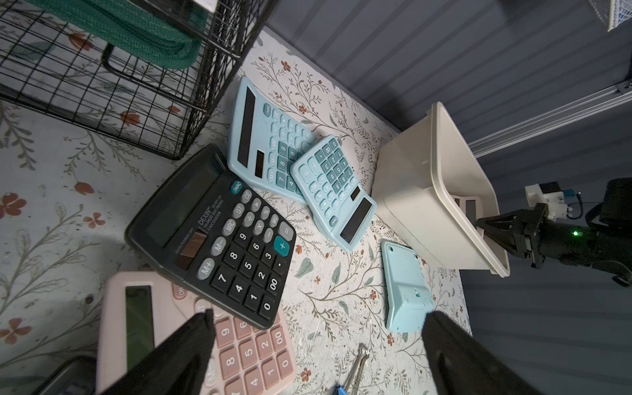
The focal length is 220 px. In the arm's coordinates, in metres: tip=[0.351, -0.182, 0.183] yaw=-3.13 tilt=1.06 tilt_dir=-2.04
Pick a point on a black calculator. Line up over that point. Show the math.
Black calculator: at (218, 232)
Spot straight below the gripper: (220, 313)
Error right in the picture: about -0.011 m
Error up in the picture: about 0.064 m
Picture right, in the arm's axes = (cos(yaw), sin(yaw)) = (cos(-3.13), sin(-3.13)) = (-1.000, -0.012)
Picture up, in the arm's axes = (-sin(yaw), cos(yaw)) = (0.012, -1.000)
Move = error right * picture right + error up * picture up = -0.011 * (-1.000, -0.012) + 0.064 * (0.012, -1.000) = (0.012, -0.064) m
New position = tip + move = (0.351, -0.182) + (0.012, -0.064) = (0.363, -0.246) m
Length of the move = sqrt(0.012^2 + (-0.064)^2) = 0.065 m
Lined up before the move (within 0.02 m)? 0.065 >= 0.02, so no
